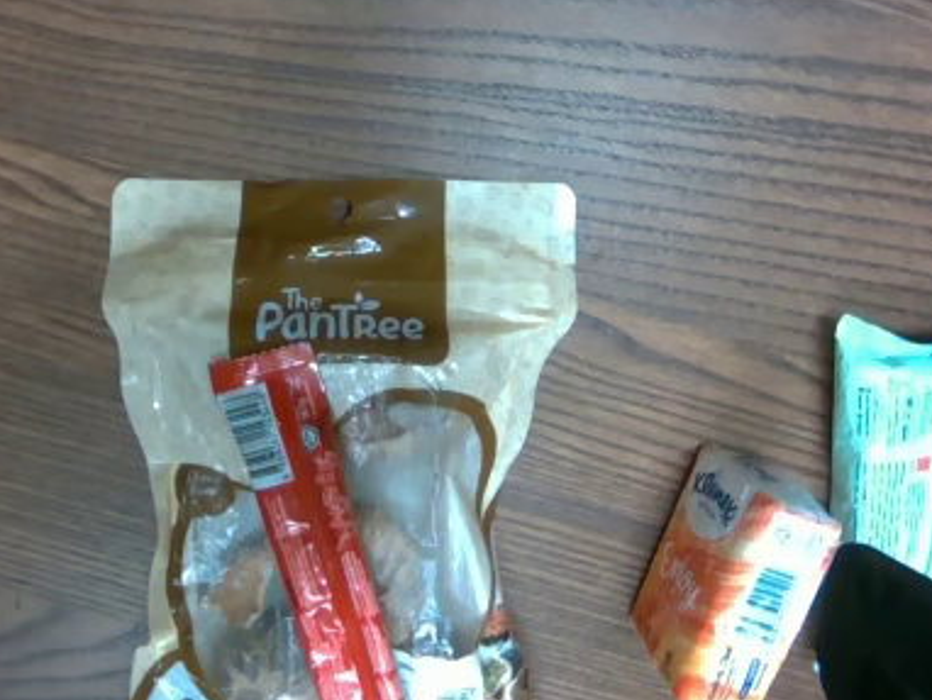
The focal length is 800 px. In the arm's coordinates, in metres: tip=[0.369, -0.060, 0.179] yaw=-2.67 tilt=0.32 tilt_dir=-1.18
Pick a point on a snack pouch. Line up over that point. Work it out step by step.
Snack pouch: pixel (333, 286)
Spot straight below the gripper: (370, 347)
Offset right in the image ≈ -0.012 m
Offset up in the image ≈ 0.018 m
Image right, in the arm's axes = (cos(yaw), sin(yaw)) = (cos(-2.67), sin(-2.67)) = (-0.891, -0.454)
Image up, in the arm's axes = (-sin(yaw), cos(yaw)) = (0.454, -0.891)
Move = offset right · image right + offset up · image up = -0.012 · (-0.891, -0.454) + 0.018 · (0.454, -0.891) = (0.019, -0.011) m
New position = tip + move = (0.369, -0.060) + (0.019, -0.011) = (0.388, -0.071) m
Length of the move = √(0.019² + (-0.011)²) = 0.022 m
Lined up before the move (within 0.02 m)? 0.022 ≥ 0.02, so no
